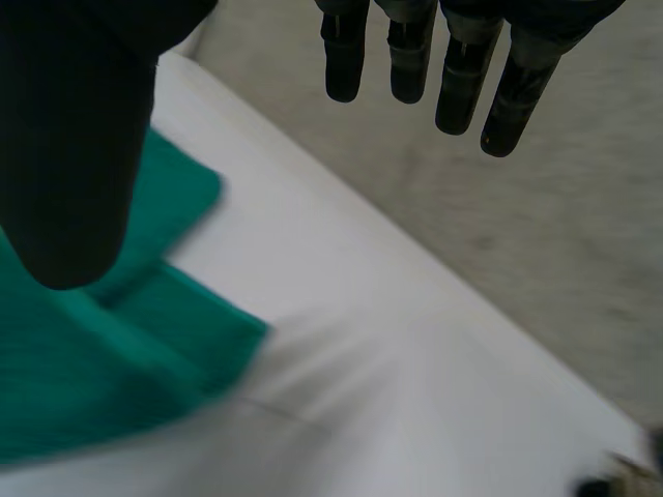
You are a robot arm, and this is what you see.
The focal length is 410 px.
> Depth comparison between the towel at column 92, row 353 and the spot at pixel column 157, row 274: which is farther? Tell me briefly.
Farther: the spot at pixel column 157, row 274
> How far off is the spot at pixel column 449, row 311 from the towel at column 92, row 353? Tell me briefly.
About 43.1cm.
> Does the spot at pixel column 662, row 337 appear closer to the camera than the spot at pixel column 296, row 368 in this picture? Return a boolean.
false
